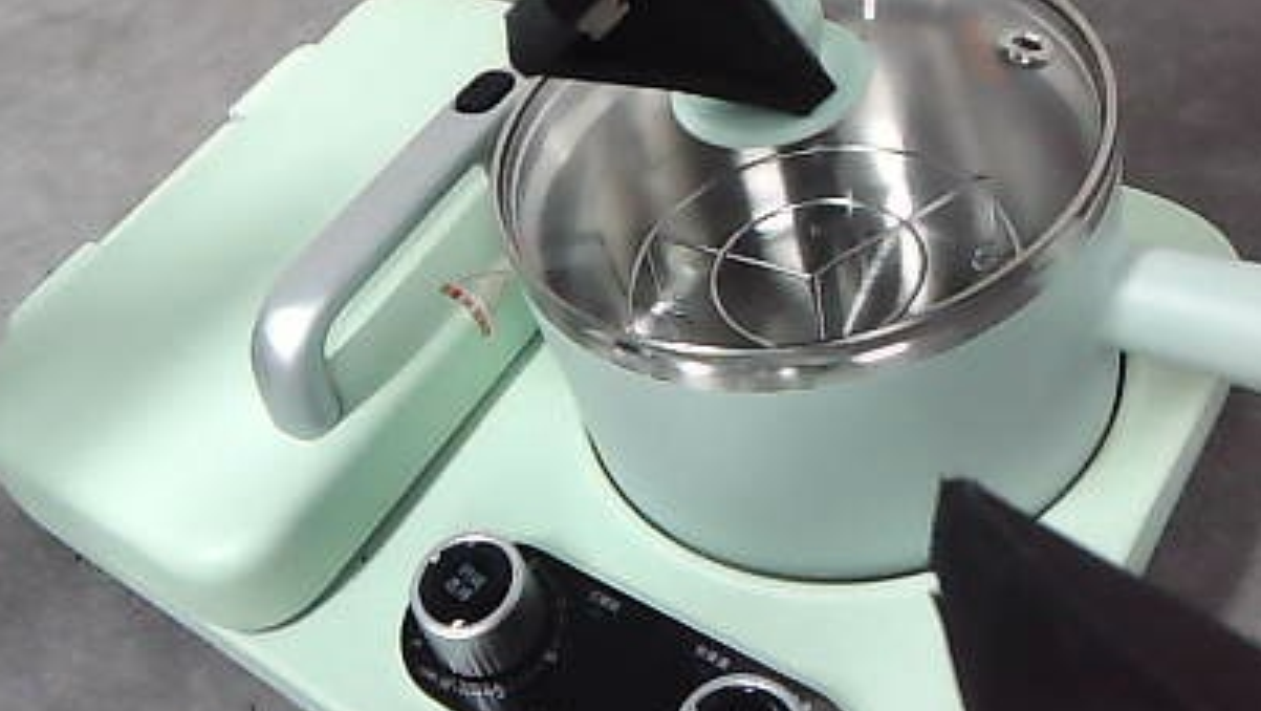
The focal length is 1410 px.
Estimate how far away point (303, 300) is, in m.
0.412
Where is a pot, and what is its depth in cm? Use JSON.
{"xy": [938, 360], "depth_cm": 31.5}
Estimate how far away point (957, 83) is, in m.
0.372
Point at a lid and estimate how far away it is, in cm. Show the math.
Position in the image: (715, 256)
Edge pixels: (554, 322), (1084, 26)
Size in pixels = sqrt((1084 - 554)^2 + (322 - 26)^2) = 607 px
Physical size ≈ 15.1 cm
Depth = focal length * physical size / size in pixels = 1410 * 15.1 / 607 = 35.1 cm
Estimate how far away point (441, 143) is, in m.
0.440
